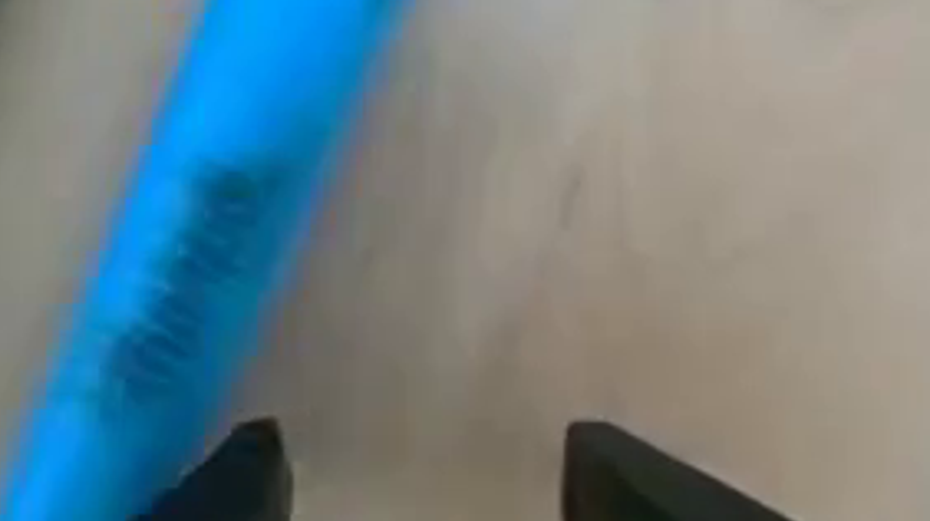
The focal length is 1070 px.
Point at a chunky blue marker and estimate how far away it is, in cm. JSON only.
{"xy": [242, 166], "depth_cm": 9.6}
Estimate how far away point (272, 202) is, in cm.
9.7
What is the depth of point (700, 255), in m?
0.11
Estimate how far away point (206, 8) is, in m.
0.10
